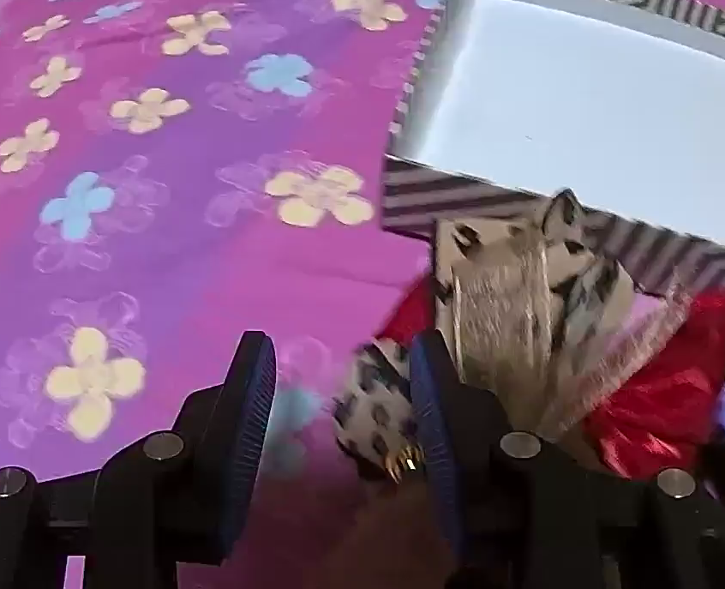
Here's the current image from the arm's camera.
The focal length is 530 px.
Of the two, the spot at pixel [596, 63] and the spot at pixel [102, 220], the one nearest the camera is the spot at pixel [102, 220].
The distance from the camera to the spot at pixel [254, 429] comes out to 10cm.
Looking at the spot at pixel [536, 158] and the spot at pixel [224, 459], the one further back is the spot at pixel [536, 158].
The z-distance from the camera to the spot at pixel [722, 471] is 12cm.
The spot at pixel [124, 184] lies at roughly 22cm from the camera.
